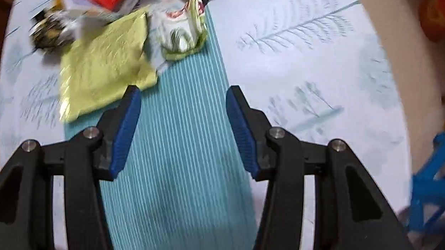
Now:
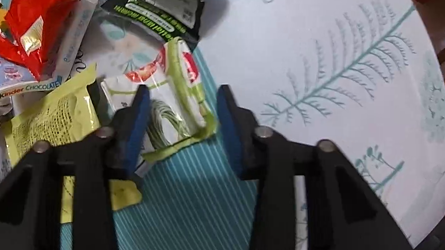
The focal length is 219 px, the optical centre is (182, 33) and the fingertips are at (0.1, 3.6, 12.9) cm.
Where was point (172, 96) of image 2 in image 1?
[188, 26]
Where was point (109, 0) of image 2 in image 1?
out of view
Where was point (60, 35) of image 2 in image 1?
out of view
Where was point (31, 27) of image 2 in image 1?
out of view
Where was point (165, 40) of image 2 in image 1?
out of view
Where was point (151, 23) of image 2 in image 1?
out of view
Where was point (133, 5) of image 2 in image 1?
out of view
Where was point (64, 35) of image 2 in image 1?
out of view
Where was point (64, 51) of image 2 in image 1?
[128, 0]
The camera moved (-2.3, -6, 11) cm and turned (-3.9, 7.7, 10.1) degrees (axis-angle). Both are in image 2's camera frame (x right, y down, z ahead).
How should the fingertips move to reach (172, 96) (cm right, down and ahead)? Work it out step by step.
Same point in image 1: (188, 26)
Lens distortion: small
With the camera's turn undone = (188, 26) rotated by (3.9, -7.7, -10.1) degrees = (156, 13)
Shift in y = 13 - 96 = -83 px
Pixels from centre = 13 - 33 = -20 px
Depth = (focal length * move down - pixels from centre * move ahead) / shift = (219 * (-6) - (-20) * 11) / (-83) = (-1314 - (-220)) / (-83) = -1094 / (-83) = 13.2 cm
Right of the camera: about -0.7 cm
Down from the camera: about 3.9 cm
Offset = (right, down, depth) - fingertips = (-0.7, 3.9, 13.2) - (0.1, 3.6, 12.9) = (-0.8, 0.3, 0.3) cm
Between the fingers? yes
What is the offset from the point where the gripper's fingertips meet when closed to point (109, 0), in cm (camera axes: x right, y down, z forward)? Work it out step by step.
Same point in image 1: out of view, so can't triangulate
Estimated depth: about 16.0 cm
Right of the camera: about -5.7 cm
Down from the camera: about -2.5 cm
Offset = (right, down, depth) - fingertips = (-5.7, -2.5, 16.0) - (0.1, 3.6, 12.9) = (-5.8, -6.1, 3.1) cm
Between the fingers? no
